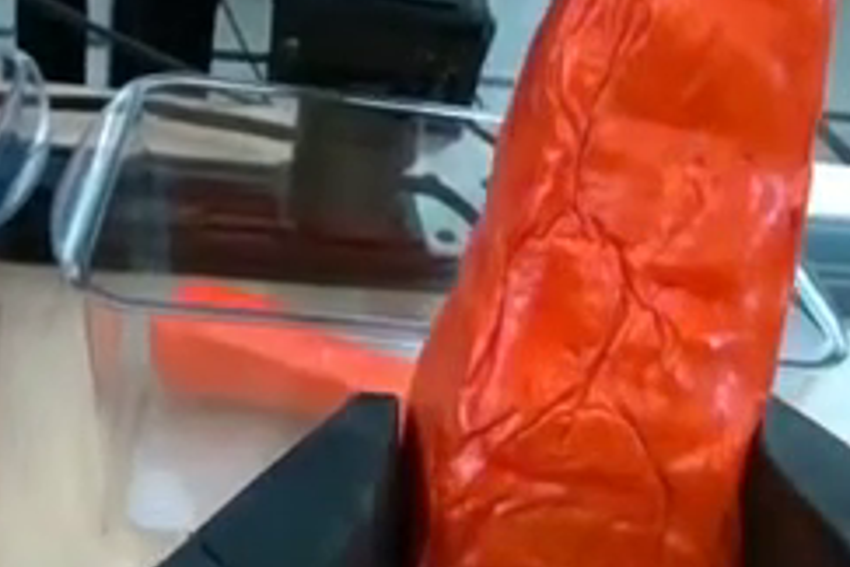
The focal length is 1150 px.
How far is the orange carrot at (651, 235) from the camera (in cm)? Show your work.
True span ≈ 2.6 cm
Edges: (486, 212), (794, 256)
Apparent span = √((794 − 486)² + (256 − 212)²) = 311 px
Distance from the camera = focal length × true span ÷ apparent span = 1150 × 2.6 ÷ 311 = 9.6 cm
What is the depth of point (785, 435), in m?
0.09
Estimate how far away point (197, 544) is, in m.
0.07
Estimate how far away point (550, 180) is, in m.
0.10
